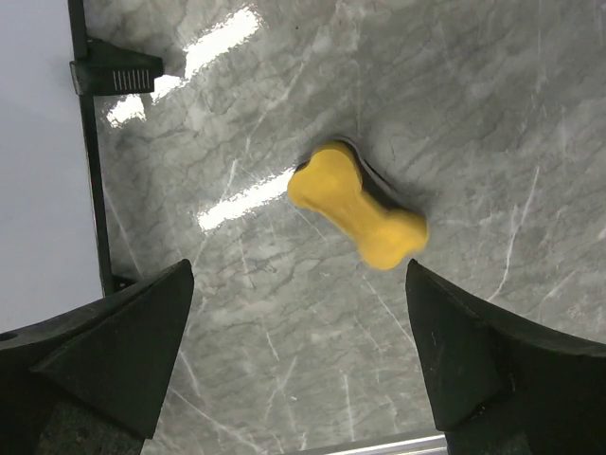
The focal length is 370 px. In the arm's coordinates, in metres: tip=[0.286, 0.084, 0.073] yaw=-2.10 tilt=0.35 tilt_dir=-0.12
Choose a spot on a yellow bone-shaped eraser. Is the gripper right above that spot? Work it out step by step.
Yellow bone-shaped eraser: at (358, 207)
Spot straight below the gripper: (313, 215)
Gap right in the image ≈ 0.022 m
Gap up in the image ≈ 0.007 m
Image right, in the arm's axes = (cos(yaw), sin(yaw)) = (cos(-2.10), sin(-2.10)) = (-0.505, -0.863)
Image up, in the arm's axes = (-sin(yaw), cos(yaw)) = (0.863, -0.505)
Move = gap right * image right + gap up * image up = 0.022 * (-0.505, -0.863) + 0.007 * (0.863, -0.505) = (-0.005, -0.023) m
Goal = tip + move = (0.286, 0.084) + (-0.005, -0.023) = (0.281, 0.061) m
Length of the move = sqrt((-0.005)^2 + (-0.023)^2) = 0.024 m
Lined up (within 0.02 m)? 0.024 >= 0.02, so no
